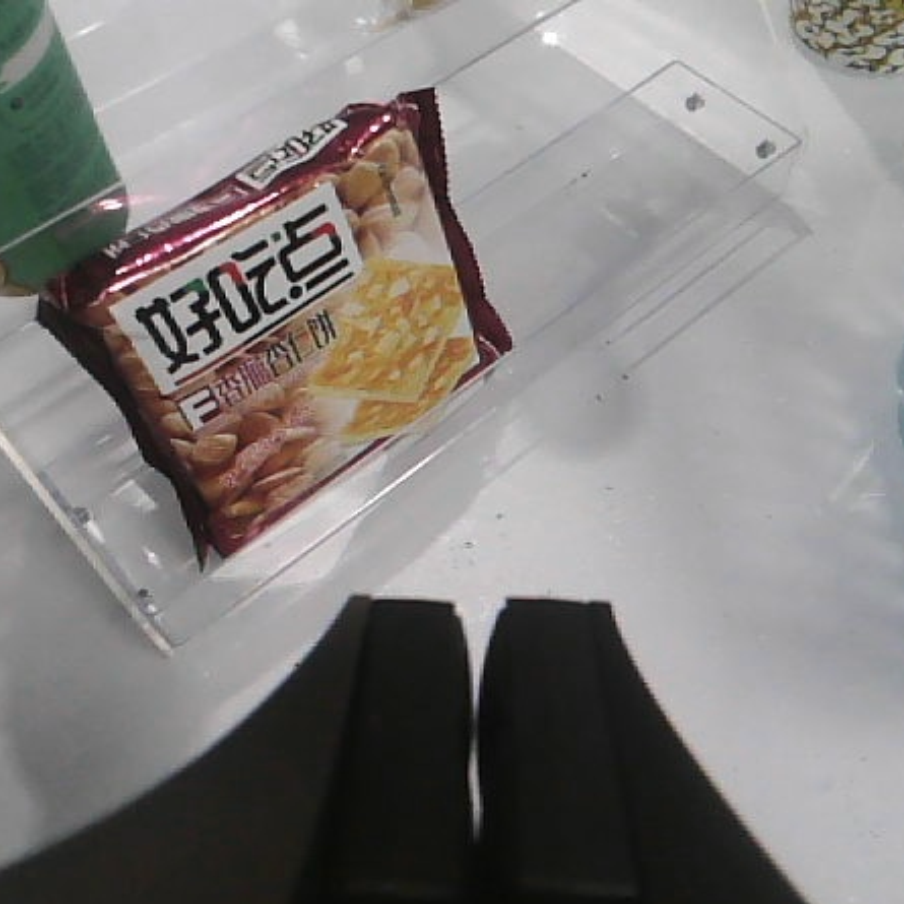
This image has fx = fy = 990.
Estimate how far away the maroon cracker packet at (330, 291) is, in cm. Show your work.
Actual size ≈ 13.4 cm
Opposite edges: (129, 426), (454, 209)
Size in the image = sqrt((454 - 129)^2 + (426 - 209)^2) = 391 px
Distance = focal length * actual size / size in the image = 990 * 13.4 / 391 = 33.9 cm
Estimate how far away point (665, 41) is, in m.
0.541
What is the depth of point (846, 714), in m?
0.348
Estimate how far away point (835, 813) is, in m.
0.331
